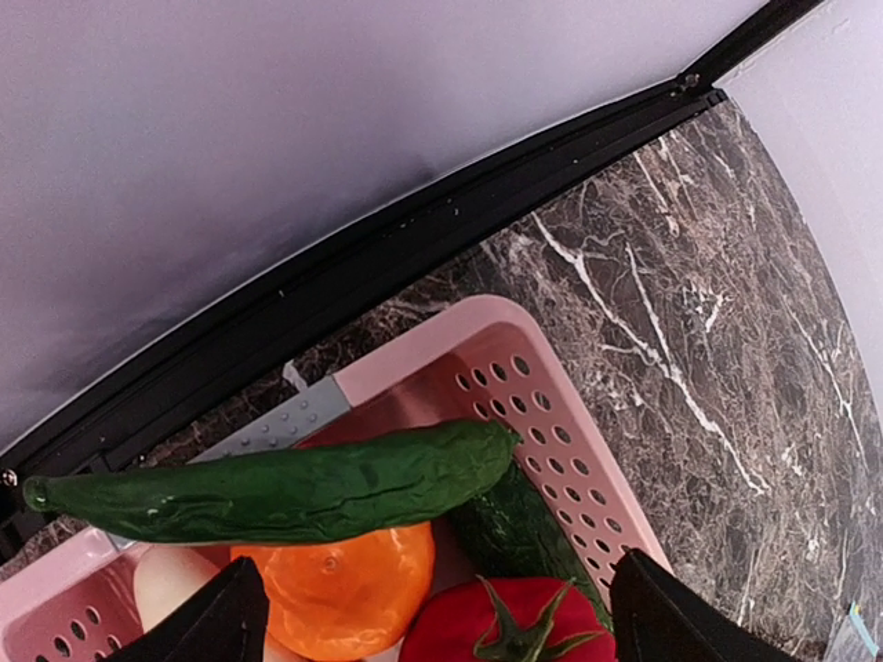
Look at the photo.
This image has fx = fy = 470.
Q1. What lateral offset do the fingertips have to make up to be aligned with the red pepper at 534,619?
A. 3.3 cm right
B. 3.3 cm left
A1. A. 3.3 cm right

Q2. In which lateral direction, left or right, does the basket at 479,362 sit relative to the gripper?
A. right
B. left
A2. A. right

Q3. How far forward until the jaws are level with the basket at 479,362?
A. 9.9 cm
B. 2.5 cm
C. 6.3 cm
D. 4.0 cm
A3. A. 9.9 cm

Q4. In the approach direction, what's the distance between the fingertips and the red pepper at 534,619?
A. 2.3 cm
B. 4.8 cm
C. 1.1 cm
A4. A. 2.3 cm

